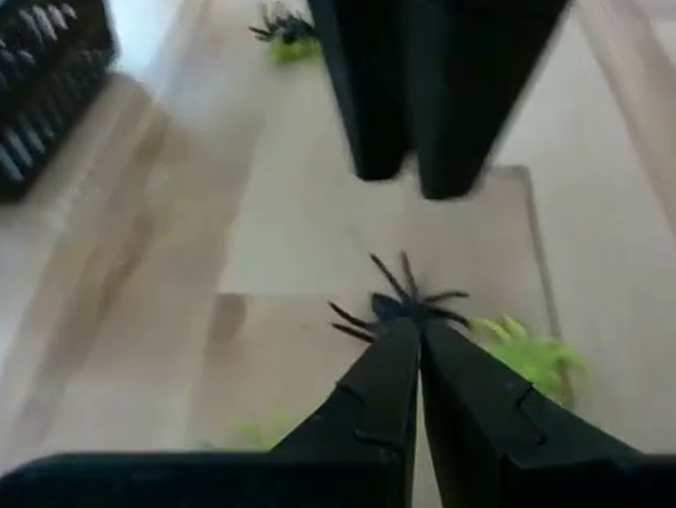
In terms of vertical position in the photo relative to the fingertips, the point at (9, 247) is further up.
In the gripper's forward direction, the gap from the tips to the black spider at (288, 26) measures 134 mm.
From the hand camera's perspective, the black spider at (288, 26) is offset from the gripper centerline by 67 mm up.
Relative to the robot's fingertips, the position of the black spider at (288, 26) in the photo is higher.
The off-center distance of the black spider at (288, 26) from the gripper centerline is 44 mm to the left.
